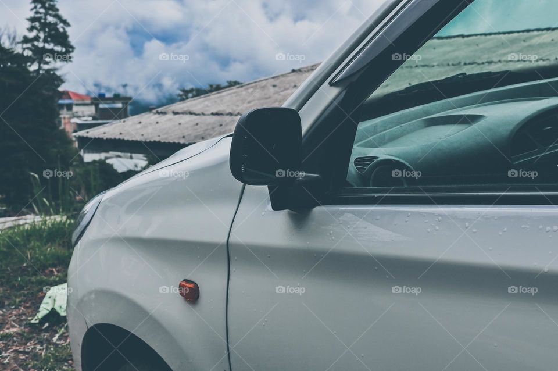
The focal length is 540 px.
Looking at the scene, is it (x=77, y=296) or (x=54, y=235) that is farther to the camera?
(x=54, y=235)

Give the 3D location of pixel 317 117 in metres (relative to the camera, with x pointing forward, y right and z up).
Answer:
(1.56, 0.11, 0.19)

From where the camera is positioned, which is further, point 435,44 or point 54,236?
point 54,236

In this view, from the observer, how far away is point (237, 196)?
5.51ft

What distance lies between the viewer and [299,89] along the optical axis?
1.66m

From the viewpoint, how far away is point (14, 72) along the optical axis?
25812 mm

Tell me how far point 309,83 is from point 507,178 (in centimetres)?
64

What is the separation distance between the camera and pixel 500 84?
4.76ft

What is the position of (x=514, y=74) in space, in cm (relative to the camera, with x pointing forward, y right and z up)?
(145, 63, 29)

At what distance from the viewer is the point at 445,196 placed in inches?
52.4

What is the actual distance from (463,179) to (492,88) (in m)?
0.29

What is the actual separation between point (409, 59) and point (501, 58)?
0.82 ft

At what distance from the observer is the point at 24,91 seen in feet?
86.0

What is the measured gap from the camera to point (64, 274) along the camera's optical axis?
603 cm

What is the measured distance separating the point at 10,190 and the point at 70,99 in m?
57.5

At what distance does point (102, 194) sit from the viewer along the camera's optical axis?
7.57 feet

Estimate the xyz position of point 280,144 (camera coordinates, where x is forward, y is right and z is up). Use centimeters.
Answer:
(144, 0, 11)

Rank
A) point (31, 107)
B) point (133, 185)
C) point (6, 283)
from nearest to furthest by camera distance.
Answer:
point (133, 185), point (6, 283), point (31, 107)

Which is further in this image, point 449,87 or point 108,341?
point 108,341

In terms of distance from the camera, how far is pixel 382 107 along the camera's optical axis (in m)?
1.56

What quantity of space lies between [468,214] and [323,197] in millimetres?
409

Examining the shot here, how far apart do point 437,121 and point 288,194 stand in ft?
1.49

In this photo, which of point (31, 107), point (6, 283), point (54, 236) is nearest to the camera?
point (6, 283)
